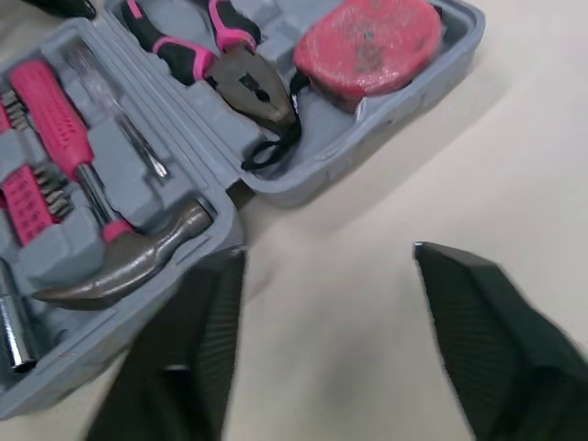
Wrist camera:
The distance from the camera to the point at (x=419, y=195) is 5.6 in.
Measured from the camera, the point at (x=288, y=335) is 5.2 in away.
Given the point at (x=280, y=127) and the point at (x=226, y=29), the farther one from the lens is the point at (x=226, y=29).
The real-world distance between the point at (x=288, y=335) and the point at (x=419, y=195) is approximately 2.9 in.
